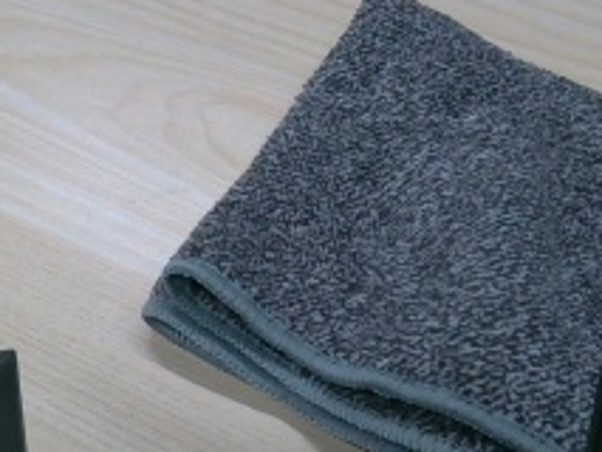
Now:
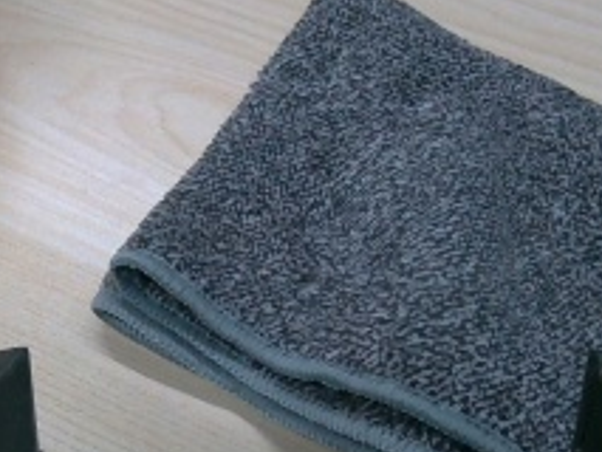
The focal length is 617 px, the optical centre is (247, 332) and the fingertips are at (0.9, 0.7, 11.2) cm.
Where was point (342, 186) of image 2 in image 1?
[388, 197]
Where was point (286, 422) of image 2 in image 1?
[336, 430]
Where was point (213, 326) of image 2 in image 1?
[263, 334]
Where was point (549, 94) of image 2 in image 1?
[594, 106]
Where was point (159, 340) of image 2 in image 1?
[209, 347]
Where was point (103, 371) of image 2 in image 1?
[152, 377]
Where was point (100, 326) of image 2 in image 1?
[149, 333]
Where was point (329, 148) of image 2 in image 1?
[374, 159]
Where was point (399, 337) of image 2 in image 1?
[451, 346]
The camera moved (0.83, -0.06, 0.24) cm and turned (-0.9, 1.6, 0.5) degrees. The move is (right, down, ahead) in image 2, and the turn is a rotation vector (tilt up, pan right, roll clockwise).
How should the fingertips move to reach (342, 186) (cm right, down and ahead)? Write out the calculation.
In image 1: (388, 197)
Lens distortion: small
Without the rotation = (388, 197) rotated by (0.9, -1.6, -0.5) degrees = (369, 186)
Disparity in x = 369 - 342 = 27 px
Pixels from centre = 369 - 247 = 122 px
Depth = (focal length * move right - pixels from centre * move ahead) / disparity = (617 * 0.83 - 122 * 0.24) / 27 = (512.11 - 29.28) / 27 = 482.83 / 27 = 17.9 cm
Right of the camera = (x - centre x) * depth / focal length = (342 - 247) * 17.9 / 617 = 2.8 cm
Down from the camera = (y - centre y) * depth / focal length = (186 - 332) * 17.9 / 617 = -4.2 cm
From the fingertips = (right, down, depth) - fingertips = (2.8, -4.2, 17.9) - (0.9, 0.7, 11.2) = (1.9, -4.9, 6.7) cm
Would the fingertips close on that exact spot? no
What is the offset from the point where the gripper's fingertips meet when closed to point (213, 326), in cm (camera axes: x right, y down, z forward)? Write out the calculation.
In image 1: (263, 334)
Lens distortion: small
Without the rotation = (263, 334) rotated by (0.9, -1.6, -0.5) degrees = (246, 324)
Disparity in x = 246 - 213 = 33 px
Pixels from centre = 246 - 247 = -1 px
Depth = (focal length * move right - pixels from centre * move ahead) / disparity = (617 * 0.83 - (-1) * 0.24) / 33 = (512.11 - (-0.24)) / 33 = 512.35 / 33 = 15.5 cm
Right of the camera = (x - centre x) * depth / focal length = (213 - 247) * 15.5 / 617 = -0.9 cm
Down from the camera = (y - centre y) * depth / focal length = (326 - 332) * 15.5 / 617 = -0.2 cm
From the fingertips = (right, down, depth) - fingertips = (-0.9, -0.2, 15.5) - (0.9, 0.7, 11.2) = (-1.8, -0.9, 4.3) cm
Would the fingertips close on that exact spot? no
